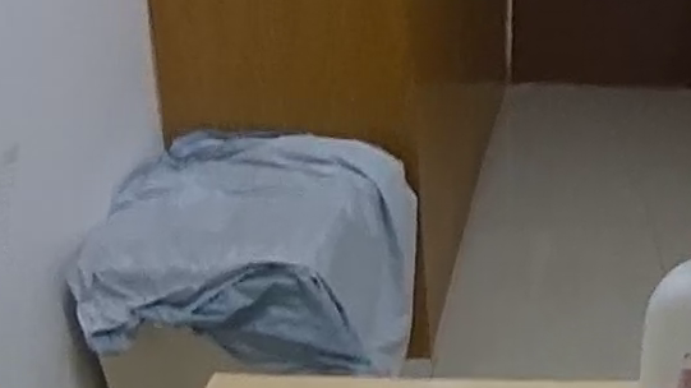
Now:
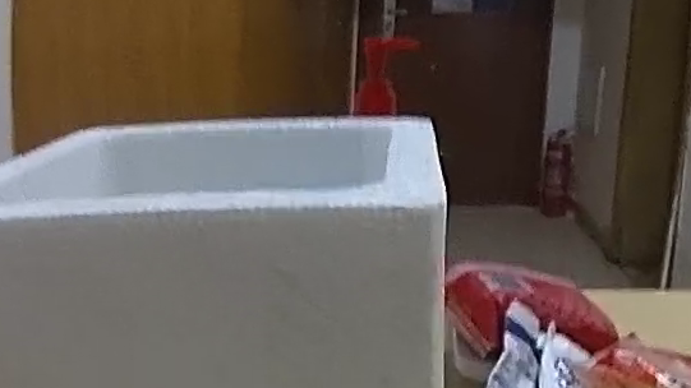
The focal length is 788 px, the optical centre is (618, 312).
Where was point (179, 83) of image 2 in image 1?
[343, 0]
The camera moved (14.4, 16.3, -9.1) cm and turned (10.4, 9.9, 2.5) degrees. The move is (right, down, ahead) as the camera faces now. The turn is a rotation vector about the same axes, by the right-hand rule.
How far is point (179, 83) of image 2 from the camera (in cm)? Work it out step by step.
Same point in image 1: (343, 0)
Lens distortion: too large to triangulate
Depth ≈ 146.3 cm
